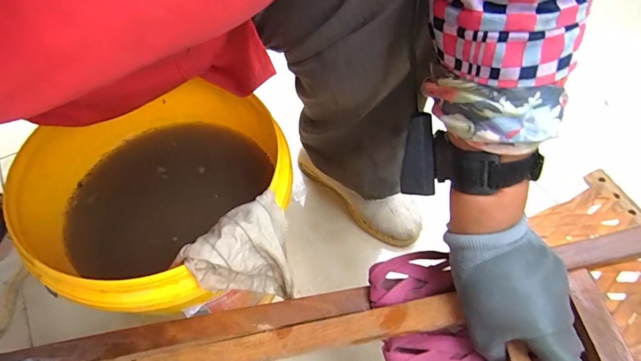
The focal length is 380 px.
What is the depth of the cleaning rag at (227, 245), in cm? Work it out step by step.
Edge pixels: (173, 261), (287, 262)
Real size ≈ 10.8 cm
Size in pixels = √((287 - 173)² + (262 - 261)²) = 114 px
Distance = focal length · real size / size in pixels = 380 · 10.8 / 114 = 36.0 cm
